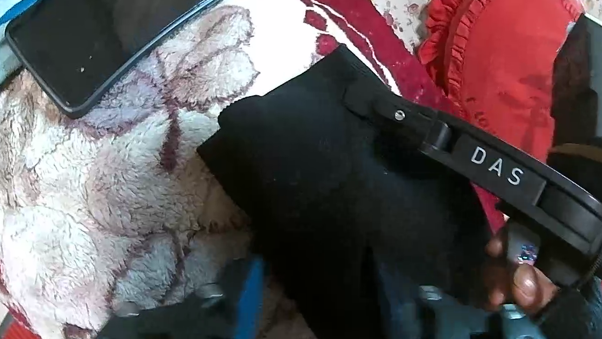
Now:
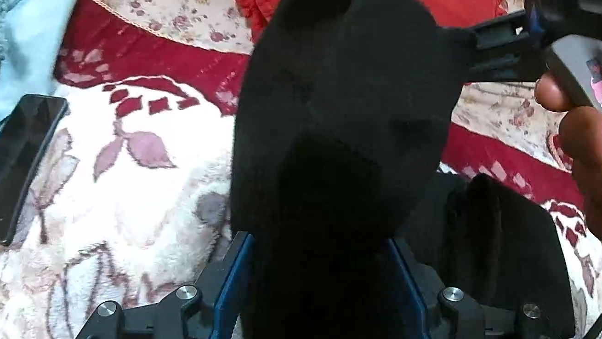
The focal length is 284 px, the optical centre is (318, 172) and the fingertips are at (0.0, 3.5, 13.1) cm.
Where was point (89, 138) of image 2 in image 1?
[279, 55]
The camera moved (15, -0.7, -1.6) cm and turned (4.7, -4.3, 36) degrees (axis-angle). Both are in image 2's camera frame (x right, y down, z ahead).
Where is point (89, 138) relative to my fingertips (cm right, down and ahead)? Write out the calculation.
Match in image 1: (279, 55)
Lens distortion: too large to triangulate
Depth by eye ≈ 18.5 cm
Right of the camera ≈ -19.8 cm
Down from the camera ≈ -2.9 cm
Offset = (right, down, depth) - fingertips = (-19.8, -2.9, 18.5) - (0.0, 3.5, 13.1) = (-19.8, -6.4, 5.4) cm
Between the fingers? no
